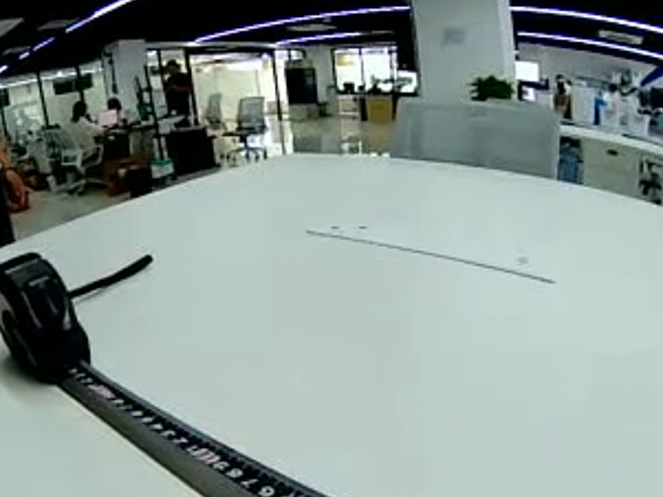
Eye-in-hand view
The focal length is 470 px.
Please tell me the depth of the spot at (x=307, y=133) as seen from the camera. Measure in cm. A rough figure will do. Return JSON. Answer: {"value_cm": 556}
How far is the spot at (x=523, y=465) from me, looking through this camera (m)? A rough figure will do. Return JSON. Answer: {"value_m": 0.21}
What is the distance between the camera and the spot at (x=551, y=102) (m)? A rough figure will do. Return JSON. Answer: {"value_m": 4.78}
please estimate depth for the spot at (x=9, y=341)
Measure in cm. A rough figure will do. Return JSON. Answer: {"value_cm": 28}
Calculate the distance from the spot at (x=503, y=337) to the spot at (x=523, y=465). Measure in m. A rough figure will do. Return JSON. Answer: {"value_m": 0.13}
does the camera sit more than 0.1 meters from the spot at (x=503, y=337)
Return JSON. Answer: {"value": true}
